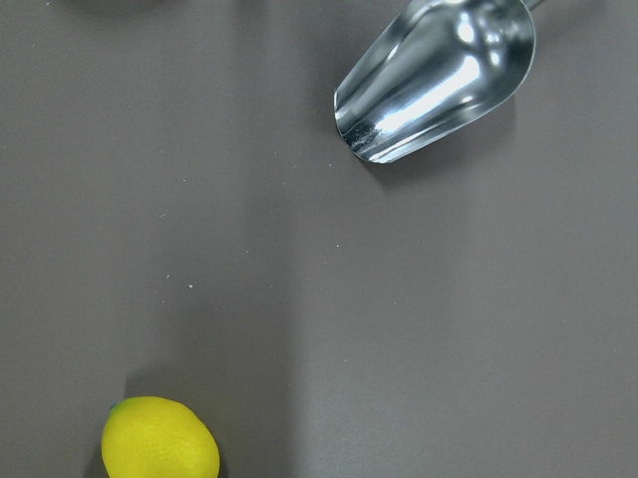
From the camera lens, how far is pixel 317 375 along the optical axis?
0.353m

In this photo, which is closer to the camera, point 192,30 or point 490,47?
point 490,47

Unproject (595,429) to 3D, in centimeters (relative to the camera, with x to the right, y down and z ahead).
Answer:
(20.4, 14.2, 34.0)

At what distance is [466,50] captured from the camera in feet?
1.085

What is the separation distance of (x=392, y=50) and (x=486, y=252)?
0.166m

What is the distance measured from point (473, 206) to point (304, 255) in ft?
0.441

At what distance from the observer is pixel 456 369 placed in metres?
0.347

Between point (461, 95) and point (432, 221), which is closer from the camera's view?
point (461, 95)

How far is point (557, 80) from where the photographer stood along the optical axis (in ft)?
1.158

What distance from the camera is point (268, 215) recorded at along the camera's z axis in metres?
0.361

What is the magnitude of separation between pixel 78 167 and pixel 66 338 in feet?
0.448

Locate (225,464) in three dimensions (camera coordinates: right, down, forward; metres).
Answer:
(-0.072, 0.174, 0.353)

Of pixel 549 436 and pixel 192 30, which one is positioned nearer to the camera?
pixel 549 436

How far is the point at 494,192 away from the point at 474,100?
72 millimetres

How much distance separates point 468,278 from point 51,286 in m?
0.328

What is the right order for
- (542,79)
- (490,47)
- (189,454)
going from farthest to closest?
(542,79) > (490,47) > (189,454)

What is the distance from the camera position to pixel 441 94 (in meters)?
0.333

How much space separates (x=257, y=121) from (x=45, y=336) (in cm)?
24.0

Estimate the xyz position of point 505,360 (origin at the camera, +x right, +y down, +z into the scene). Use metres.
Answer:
(0.139, 0.093, 0.346)

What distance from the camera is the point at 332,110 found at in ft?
1.187

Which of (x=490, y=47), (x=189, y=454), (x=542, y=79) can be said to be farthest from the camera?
(x=542, y=79)

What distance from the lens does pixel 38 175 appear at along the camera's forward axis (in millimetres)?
373

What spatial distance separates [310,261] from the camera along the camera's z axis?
35.7cm
